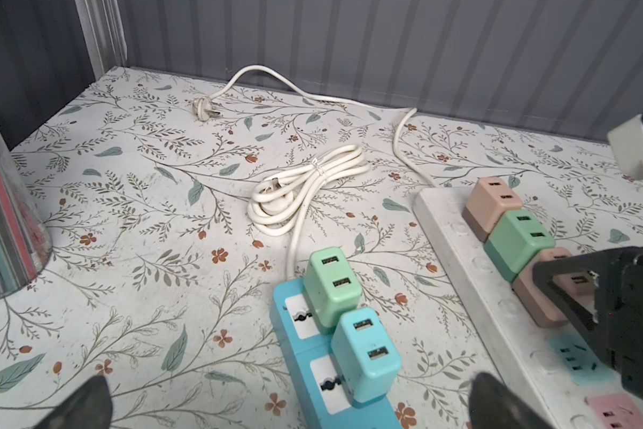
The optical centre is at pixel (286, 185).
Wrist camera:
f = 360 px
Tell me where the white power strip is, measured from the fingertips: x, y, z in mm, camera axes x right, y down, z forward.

177, 60, 179

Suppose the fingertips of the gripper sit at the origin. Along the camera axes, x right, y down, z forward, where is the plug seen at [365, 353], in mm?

45, 39, 118

